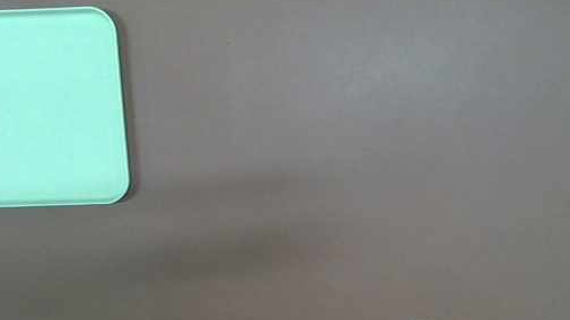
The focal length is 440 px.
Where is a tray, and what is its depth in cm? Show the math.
Location: (35, 116)
Opposite edges: (32, 9), (38, 205)
Size in the image = √((38 - 32)² + (205 - 9)²) = 196 px
True size ≈ 26.8 cm
Depth = focal length · true size / size in the image = 440 · 26.8 / 196 = 60.2 cm
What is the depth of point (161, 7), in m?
0.58
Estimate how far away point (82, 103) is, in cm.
59.5
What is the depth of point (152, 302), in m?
0.63
